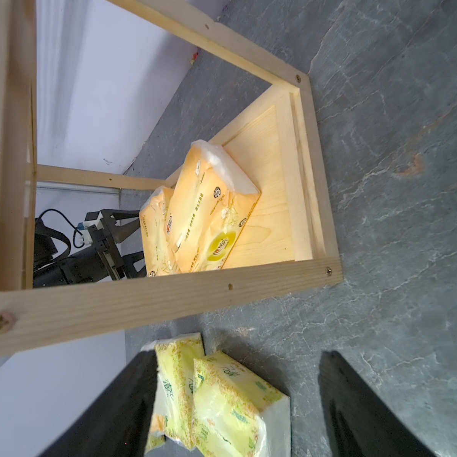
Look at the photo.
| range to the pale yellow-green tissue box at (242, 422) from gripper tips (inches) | 7.9 |
